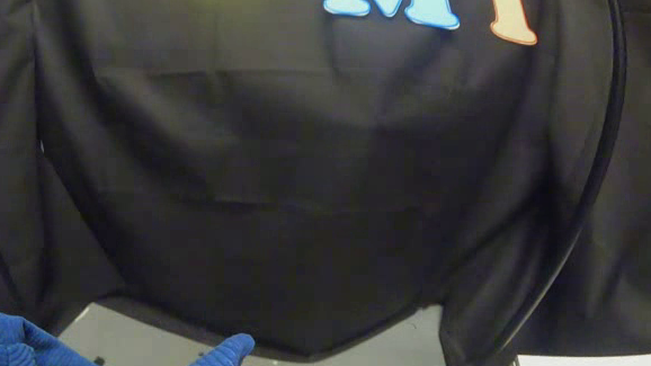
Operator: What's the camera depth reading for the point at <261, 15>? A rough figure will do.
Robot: 837 mm
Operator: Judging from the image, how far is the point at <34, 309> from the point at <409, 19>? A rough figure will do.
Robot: 1412 mm
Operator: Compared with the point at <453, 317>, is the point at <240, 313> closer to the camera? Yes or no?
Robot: yes
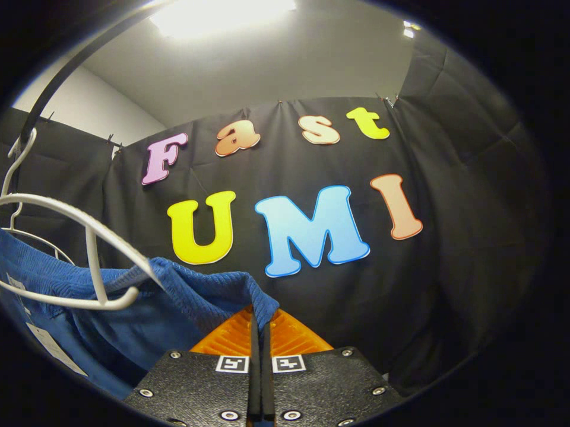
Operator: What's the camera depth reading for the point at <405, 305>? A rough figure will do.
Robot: 566 mm
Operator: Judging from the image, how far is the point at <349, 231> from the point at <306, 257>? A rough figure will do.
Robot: 181 mm
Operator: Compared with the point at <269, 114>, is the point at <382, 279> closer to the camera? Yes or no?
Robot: yes
